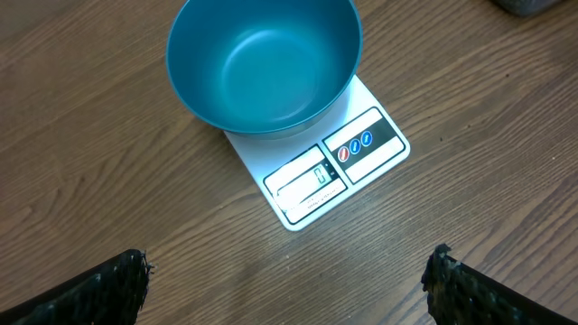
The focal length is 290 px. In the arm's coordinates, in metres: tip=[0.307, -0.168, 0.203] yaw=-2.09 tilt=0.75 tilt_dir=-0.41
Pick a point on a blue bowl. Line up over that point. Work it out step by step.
Blue bowl: at (264, 54)
Spot straight below the gripper: (309, 256)
Gap right in the image ≈ -0.044 m
Gap up in the image ≈ 0.206 m
Image right, in the arm's axes = (cos(yaw), sin(yaw)) = (cos(-2.09), sin(-2.09)) = (-0.496, -0.868)
Image up, in the arm's axes = (-sin(yaw), cos(yaw)) = (0.868, -0.496)
Move = gap right * image right + gap up * image up = -0.044 * (-0.496, -0.868) + 0.206 * (0.868, -0.496) = (0.201, -0.064) m
Goal = tip + move = (0.307, -0.168) + (0.201, -0.064) = (0.508, -0.232) m
Distance to move = sqrt(0.201^2 + (-0.064)^2) = 0.211 m
Already lined up (within 0.02 m)? 0.211 >= 0.02, so no
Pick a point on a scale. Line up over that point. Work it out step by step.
Scale: at (312, 167)
Spot straight below the gripper: (309, 256)
Gap right in the image ≈ 0.005 m
Gap up in the image ≈ 0.087 m
Image right, in the arm's axes = (cos(yaw), sin(yaw)) = (cos(-2.09), sin(-2.09)) = (-0.496, -0.868)
Image up, in the arm's axes = (-sin(yaw), cos(yaw)) = (0.868, -0.496)
Move = gap right * image right + gap up * image up = 0.005 * (-0.496, -0.868) + 0.087 * (0.868, -0.496) = (0.073, -0.047) m
Goal = tip + move = (0.307, -0.168) + (0.073, -0.047) = (0.380, -0.215) m
Distance to move = sqrt(0.073^2 + (-0.047)^2) = 0.087 m
Already lined up (within 0.02 m)? 0.087 >= 0.02, so no
